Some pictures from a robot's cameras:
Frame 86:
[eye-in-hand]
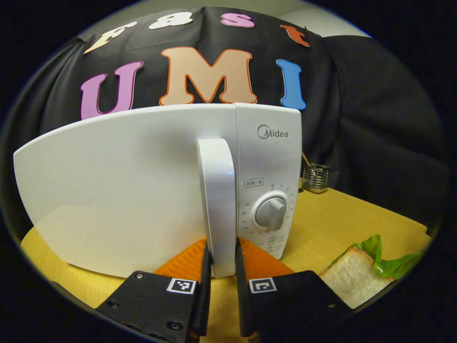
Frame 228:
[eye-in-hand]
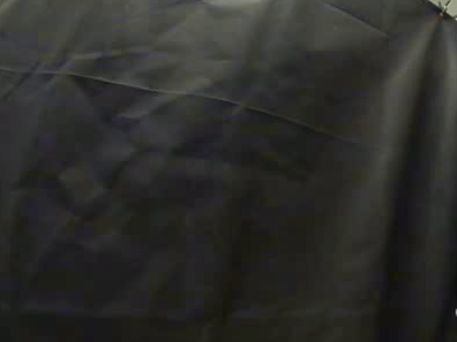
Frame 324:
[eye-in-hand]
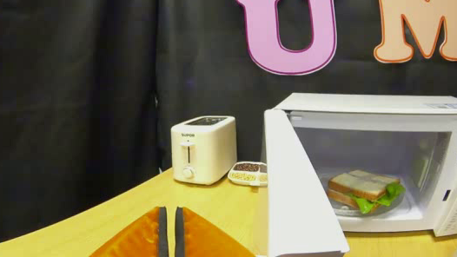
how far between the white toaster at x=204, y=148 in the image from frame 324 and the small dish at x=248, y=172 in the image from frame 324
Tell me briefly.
Roughly 16.4 cm in a straight line.
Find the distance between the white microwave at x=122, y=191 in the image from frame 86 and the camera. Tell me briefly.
10.8 cm, roughly.
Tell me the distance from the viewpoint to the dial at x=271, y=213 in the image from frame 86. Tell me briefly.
13.7 cm or so.
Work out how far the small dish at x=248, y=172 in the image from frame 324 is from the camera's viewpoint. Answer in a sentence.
I'd say 74.3 cm.
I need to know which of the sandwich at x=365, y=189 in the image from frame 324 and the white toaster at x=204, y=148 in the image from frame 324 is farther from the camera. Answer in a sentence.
I think the white toaster.
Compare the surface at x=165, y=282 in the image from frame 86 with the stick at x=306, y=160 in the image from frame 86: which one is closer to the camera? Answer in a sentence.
That's the surface at x=165, y=282 in the image from frame 86.
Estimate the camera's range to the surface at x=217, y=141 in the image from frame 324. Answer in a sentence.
Its depth is about 67.6 cm.
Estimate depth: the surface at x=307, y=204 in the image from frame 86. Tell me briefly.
About 38.8 cm.
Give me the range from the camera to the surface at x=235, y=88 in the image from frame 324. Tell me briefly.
Somewhere near 84.7 cm.
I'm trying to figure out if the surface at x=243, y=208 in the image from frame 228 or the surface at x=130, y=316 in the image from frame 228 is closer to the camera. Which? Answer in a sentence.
I'd say the surface at x=130, y=316 in the image from frame 228.
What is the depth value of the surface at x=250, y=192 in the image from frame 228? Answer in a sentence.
The depth is 60.1 cm.
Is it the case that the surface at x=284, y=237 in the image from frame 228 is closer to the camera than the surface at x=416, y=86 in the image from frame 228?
yes
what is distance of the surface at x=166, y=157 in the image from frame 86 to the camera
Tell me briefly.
Approximately 11.2 cm.
